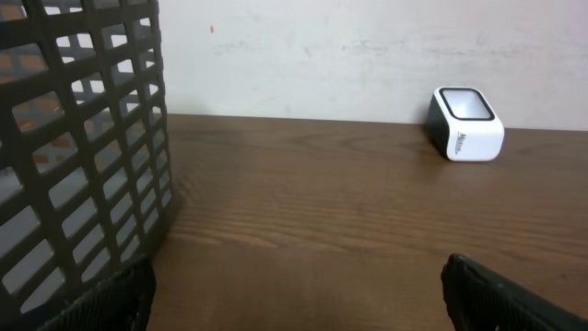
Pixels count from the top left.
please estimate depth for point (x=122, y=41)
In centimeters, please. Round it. 21
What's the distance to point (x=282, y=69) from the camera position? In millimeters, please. 577
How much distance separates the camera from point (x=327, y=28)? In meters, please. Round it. 0.53
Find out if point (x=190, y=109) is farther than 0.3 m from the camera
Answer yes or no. Yes.
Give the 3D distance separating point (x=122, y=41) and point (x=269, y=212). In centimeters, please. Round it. 24
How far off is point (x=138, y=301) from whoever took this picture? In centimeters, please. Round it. 9
